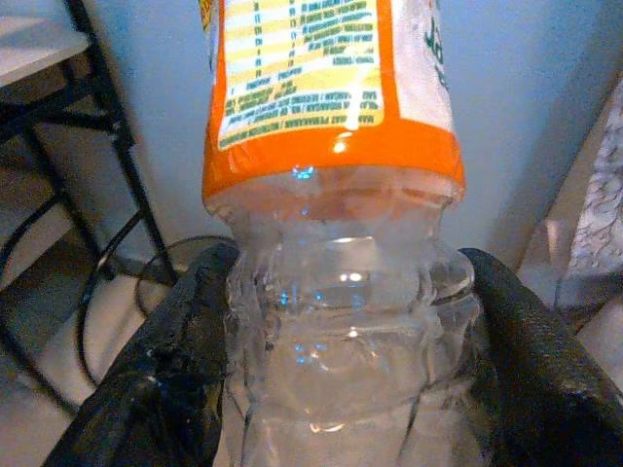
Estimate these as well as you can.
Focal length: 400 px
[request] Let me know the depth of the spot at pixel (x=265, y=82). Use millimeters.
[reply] 66 mm
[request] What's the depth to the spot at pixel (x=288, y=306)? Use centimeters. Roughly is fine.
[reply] 7 cm
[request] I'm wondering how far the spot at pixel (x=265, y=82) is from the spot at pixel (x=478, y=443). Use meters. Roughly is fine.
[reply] 0.07 m
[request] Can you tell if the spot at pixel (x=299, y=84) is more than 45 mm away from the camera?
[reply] yes
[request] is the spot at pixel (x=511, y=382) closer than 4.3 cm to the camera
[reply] no
